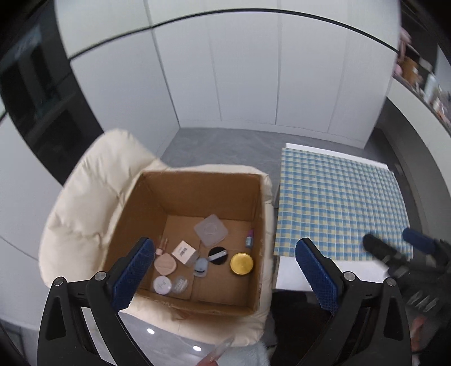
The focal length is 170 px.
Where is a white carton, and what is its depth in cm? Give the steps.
Pixel: (184, 252)
Opposite edges: (176, 246), (194, 261)
Span in the image = √((194 - 176)² + (261 - 246)²) = 23 px
Actual span ≈ 6.3 cm
Distance = focal length × actual span / span in the image = 170 × 6.3 / 23 = 46.6 cm
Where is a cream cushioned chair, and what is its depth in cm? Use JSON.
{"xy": [84, 203], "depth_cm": 34.5}
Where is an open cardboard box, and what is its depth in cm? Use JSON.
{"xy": [197, 191], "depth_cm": 43.5}
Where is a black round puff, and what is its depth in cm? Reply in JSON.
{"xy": [217, 255], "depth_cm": 45.1}
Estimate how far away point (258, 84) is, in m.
1.089
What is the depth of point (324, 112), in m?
1.103
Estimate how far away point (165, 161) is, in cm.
134.7
